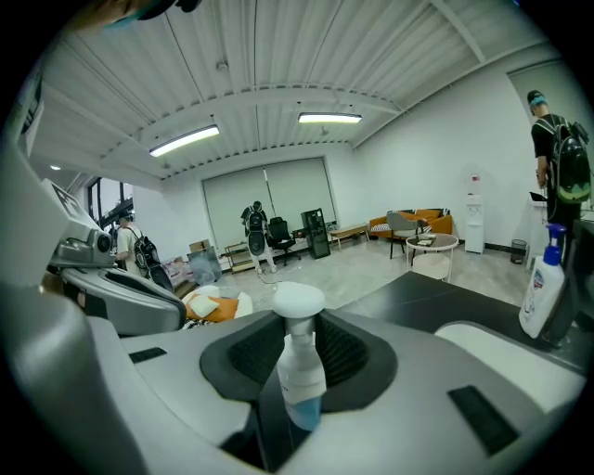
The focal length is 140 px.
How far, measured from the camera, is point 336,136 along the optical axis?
10.871 feet

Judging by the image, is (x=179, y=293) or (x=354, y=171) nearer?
(x=179, y=293)

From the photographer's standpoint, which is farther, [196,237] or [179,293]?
[196,237]

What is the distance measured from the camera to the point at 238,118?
1.902m

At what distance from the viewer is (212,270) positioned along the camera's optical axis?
2.971m

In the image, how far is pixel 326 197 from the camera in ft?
13.010

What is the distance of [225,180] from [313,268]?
321.8 cm

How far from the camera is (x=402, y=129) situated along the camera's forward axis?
2195 mm

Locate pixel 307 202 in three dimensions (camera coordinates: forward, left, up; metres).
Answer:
(3.888, -0.220, 1.027)

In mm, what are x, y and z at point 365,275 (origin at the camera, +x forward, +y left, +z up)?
(1916, -951, -524)

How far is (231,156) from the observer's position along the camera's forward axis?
3204mm

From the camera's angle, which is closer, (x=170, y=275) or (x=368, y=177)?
(x=170, y=275)

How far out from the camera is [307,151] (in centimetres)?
355.7

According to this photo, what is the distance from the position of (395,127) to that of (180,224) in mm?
5865

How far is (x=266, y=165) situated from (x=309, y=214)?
195.0 cm

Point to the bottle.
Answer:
(300, 376)

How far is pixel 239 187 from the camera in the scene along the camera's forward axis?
349.8 cm

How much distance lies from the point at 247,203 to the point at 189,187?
1670 millimetres
